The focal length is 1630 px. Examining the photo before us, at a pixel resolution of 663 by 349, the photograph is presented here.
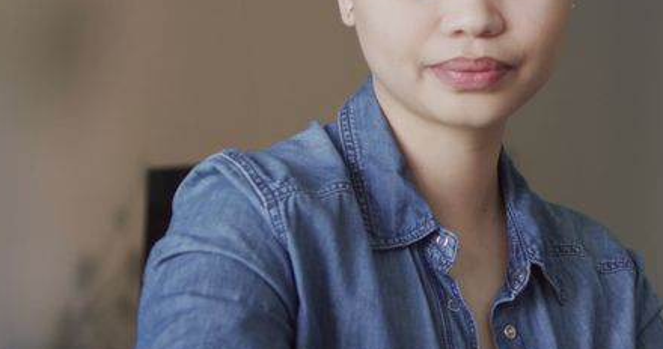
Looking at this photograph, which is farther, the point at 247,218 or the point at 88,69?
the point at 88,69

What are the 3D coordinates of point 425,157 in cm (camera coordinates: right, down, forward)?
(7, -1, 122)

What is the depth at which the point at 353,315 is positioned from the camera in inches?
44.1

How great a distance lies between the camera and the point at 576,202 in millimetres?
5087

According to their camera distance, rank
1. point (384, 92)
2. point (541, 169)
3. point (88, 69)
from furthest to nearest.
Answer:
point (88, 69) > point (541, 169) > point (384, 92)

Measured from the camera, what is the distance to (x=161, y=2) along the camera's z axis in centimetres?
582

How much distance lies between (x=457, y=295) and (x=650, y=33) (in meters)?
3.93

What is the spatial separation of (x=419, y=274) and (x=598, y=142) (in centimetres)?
395

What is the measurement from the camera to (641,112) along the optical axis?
4.99 m

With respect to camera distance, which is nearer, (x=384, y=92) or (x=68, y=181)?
(x=384, y=92)

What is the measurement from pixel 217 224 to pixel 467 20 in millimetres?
221

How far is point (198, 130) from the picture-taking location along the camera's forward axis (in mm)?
5713

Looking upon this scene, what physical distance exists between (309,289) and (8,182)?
5.59 meters

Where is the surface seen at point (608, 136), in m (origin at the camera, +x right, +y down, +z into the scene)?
(0.86, -0.12, 5.04)

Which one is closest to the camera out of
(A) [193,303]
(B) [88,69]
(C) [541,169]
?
(A) [193,303]

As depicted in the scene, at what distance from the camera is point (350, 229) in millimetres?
1148

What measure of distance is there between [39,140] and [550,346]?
17.4 ft

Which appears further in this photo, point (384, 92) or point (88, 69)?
point (88, 69)

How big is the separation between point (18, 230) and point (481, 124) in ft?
17.9

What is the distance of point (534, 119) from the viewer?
506 centimetres

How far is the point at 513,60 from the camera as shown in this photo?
1136mm

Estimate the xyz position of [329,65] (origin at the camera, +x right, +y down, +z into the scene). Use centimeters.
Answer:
(-1, -37, 551)

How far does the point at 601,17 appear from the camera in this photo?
507 cm
